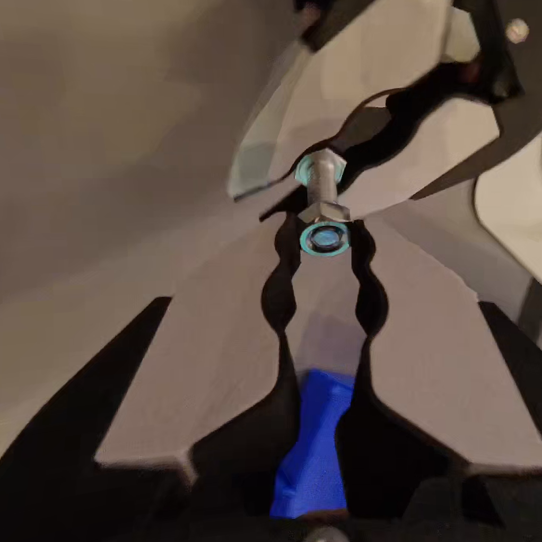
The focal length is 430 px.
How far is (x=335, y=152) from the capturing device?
141mm

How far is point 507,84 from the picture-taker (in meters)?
0.132

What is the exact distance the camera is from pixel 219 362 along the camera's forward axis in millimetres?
80

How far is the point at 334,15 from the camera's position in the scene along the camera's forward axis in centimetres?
11.3

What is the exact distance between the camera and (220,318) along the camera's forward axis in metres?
0.089

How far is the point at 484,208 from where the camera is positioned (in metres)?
0.320

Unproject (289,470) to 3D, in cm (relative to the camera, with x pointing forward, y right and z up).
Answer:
(24.0, 1.3, -10.9)

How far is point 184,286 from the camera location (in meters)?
0.099

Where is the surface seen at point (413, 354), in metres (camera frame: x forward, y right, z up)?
(0.077, 0.027, -0.015)

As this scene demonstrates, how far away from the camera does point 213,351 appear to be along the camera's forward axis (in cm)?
8.2

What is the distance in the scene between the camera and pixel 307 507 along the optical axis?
9.23 inches
